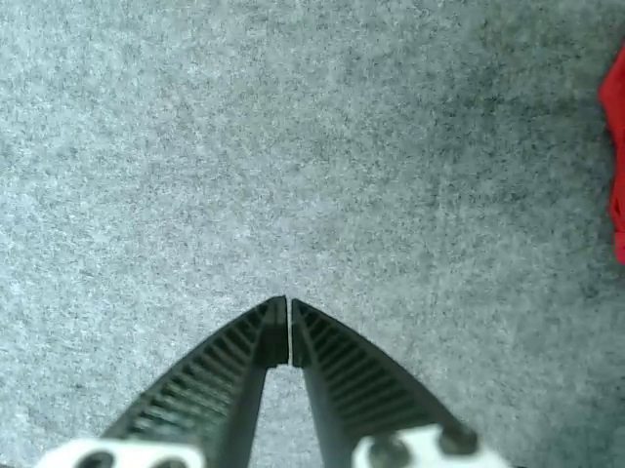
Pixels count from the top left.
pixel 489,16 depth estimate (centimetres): 22.6
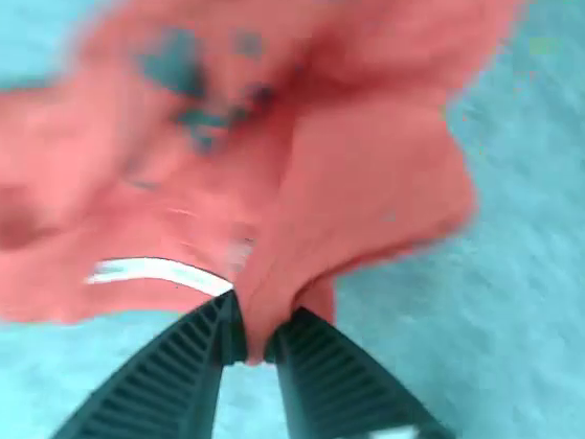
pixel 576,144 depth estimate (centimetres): 22.3
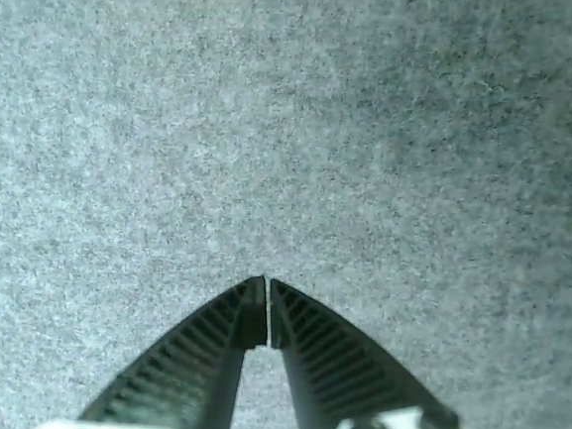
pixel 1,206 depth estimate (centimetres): 23.7
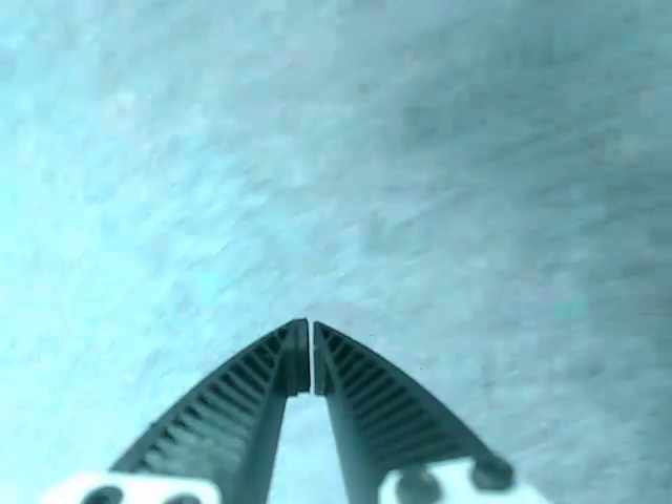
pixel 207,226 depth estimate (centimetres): 22.7
